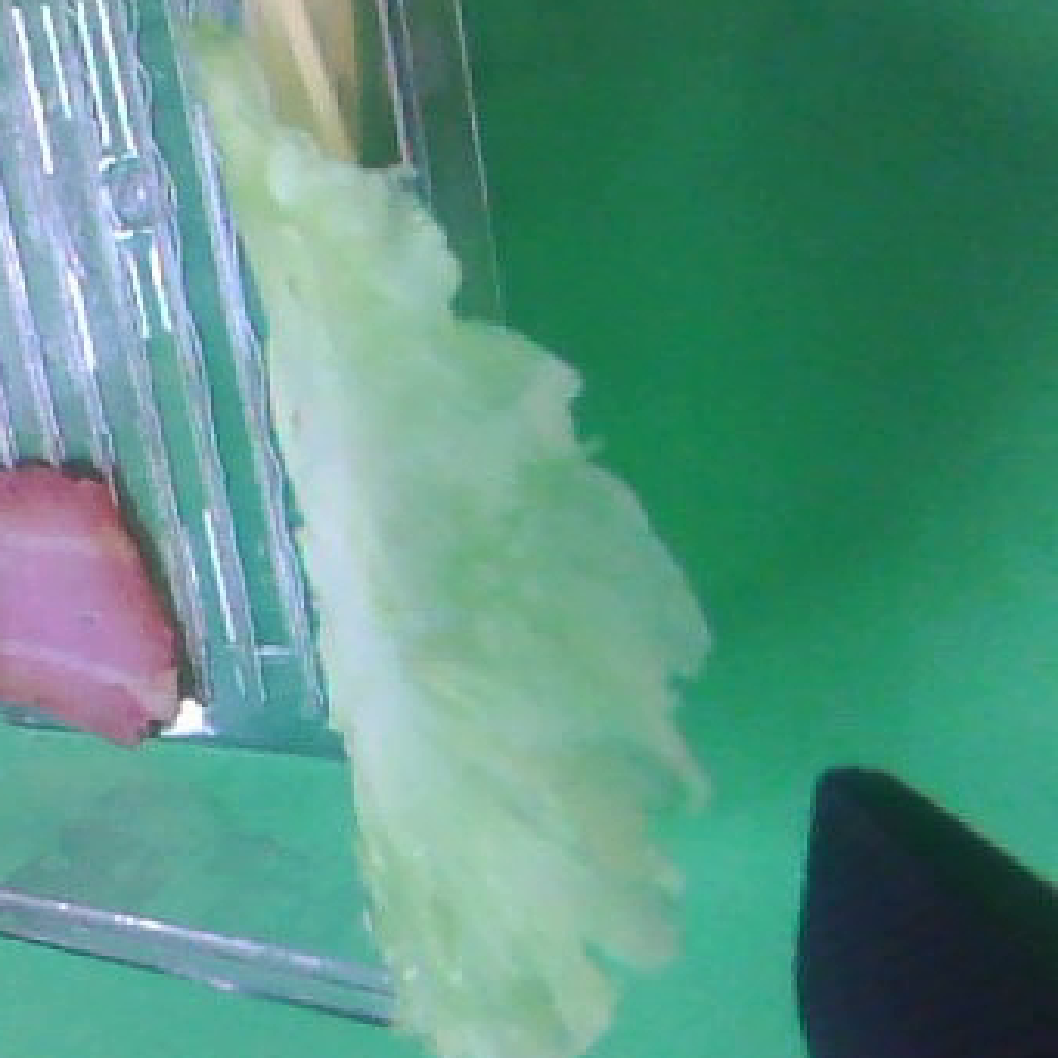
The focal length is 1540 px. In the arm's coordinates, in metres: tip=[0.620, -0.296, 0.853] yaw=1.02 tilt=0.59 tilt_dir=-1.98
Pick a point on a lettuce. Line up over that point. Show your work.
Lettuce: pixel (507, 618)
Where the gripper would land: (542, 690)
Offset right in the picture ≈ -0.004 m
Offset up in the picture ≈ 0.006 m
Picture right, in the arm's axes = (cos(yaw), sin(yaw)) = (cos(1.02), sin(1.02)) = (0.523, 0.852)
Picture up, in the arm's axes = (-sin(yaw), cos(yaw)) = (-0.852, 0.523)
Move = offset right × picture right + offset up × picture up = -0.004 × (0.523, 0.852) + 0.006 × (-0.852, 0.523) = (-0.007, 0.000) m
Target = tip + move = (0.620, -0.296) + (-0.007, 0.000) = (0.613, -0.296) m
Distance to move = √((-0.007)² + 0.000²) = 0.007 m
Lined up before moving (within 0.02 m)? 0.007 < 0.02, so yes
